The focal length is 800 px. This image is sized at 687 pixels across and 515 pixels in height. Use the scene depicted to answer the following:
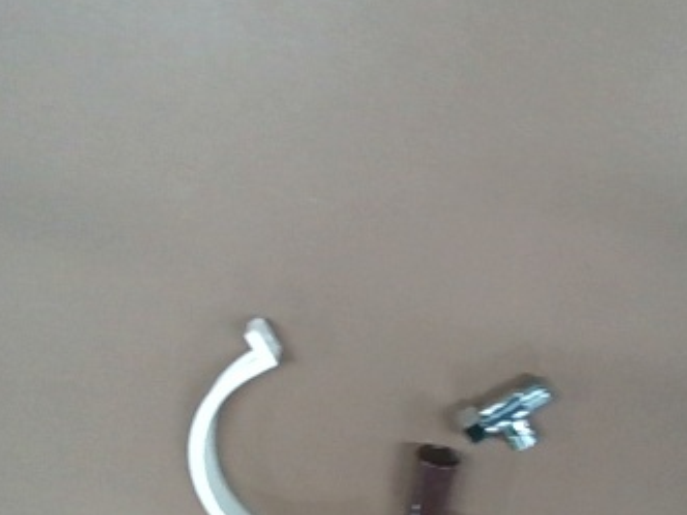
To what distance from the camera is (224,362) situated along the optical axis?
0.531 m

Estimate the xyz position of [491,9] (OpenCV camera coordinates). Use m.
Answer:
(0.084, -0.138, 0.463)

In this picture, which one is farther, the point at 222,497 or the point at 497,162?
the point at 222,497

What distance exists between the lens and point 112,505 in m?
0.565

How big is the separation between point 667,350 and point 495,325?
4.42 inches

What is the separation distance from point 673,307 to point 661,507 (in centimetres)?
14.4

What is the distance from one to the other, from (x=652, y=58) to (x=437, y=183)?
14.2 cm

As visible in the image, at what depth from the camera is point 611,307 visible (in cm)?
48.8

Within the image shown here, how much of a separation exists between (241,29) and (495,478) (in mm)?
321

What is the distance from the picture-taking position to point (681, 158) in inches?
18.28

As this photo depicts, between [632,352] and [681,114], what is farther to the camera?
[632,352]

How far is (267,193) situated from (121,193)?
89mm

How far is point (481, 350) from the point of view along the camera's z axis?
0.506 metres

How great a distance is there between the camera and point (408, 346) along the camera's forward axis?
20.16 inches

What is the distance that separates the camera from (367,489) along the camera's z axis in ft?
1.763

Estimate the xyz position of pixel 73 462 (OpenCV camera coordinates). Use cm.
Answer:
(-18.3, 14.1, 56.1)

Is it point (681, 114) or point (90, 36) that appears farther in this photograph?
point (90, 36)

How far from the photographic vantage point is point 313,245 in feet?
1.662

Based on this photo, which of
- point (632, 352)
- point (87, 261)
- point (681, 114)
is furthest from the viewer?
point (87, 261)

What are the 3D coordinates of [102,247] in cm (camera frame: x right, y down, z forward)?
(-14.7, -0.4, 52.5)

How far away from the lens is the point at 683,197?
46.9 centimetres

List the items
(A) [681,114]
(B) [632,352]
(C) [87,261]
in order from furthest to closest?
(C) [87,261]
(B) [632,352]
(A) [681,114]

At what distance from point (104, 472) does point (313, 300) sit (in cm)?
19.3
